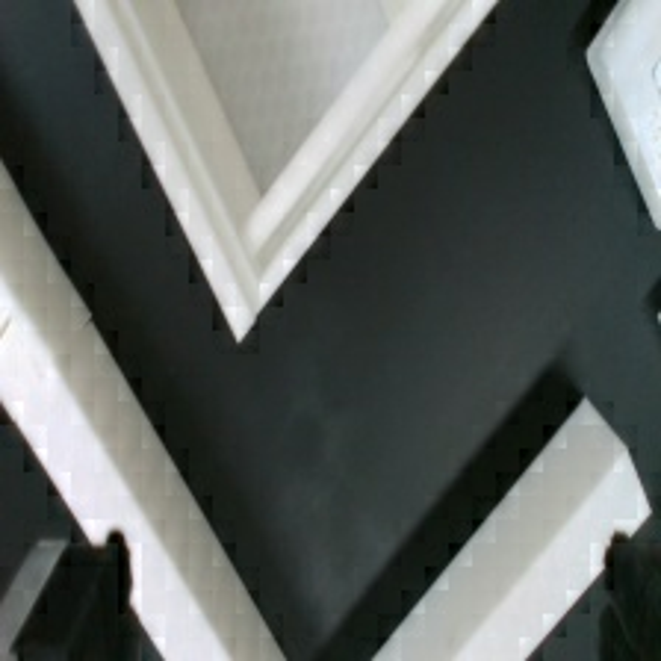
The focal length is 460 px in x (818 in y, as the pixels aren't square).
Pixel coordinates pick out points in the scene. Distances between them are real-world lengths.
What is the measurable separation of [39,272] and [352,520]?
13.9 centimetres

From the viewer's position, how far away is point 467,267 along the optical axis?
0.641ft

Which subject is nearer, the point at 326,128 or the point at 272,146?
the point at 326,128

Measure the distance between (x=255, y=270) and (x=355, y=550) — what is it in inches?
4.28

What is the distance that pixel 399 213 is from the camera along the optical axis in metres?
0.191

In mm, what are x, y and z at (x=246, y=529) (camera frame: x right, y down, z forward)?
(-40, 52, 211)

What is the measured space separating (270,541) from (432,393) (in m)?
0.082

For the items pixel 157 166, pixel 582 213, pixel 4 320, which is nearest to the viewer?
pixel 157 166

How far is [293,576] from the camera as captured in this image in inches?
8.50

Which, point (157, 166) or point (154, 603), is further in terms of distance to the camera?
point (154, 603)

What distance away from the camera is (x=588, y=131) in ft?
0.618

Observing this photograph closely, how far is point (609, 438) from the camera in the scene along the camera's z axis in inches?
7.34

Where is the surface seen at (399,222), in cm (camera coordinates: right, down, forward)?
(2.7, -2.4, 19.1)

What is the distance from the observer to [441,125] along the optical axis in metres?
0.186

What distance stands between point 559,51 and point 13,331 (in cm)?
21.1

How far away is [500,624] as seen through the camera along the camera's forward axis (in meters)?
0.188

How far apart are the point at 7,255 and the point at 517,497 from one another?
0.210 metres

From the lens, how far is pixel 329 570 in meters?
0.216

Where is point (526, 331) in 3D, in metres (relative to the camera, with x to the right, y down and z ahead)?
(0.082, 0.002, 0.201)

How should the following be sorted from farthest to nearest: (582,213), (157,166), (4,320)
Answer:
(582,213) > (4,320) > (157,166)

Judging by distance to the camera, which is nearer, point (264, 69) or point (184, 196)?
point (184, 196)

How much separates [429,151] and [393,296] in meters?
0.036

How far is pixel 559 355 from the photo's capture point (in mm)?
204
